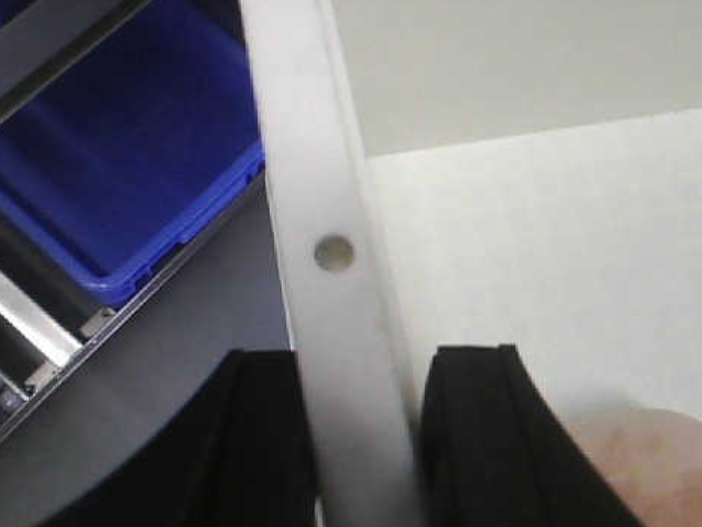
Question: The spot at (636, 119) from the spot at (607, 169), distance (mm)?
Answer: About 34 millimetres.

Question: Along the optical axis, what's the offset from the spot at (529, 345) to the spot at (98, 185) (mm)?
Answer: About 806 millimetres.

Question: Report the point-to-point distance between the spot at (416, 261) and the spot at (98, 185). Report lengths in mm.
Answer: About 895 millimetres.

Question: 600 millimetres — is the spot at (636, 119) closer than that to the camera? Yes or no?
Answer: Yes.

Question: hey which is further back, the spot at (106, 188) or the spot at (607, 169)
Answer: The spot at (106, 188).

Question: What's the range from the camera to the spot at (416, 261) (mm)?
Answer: About 333 millimetres.

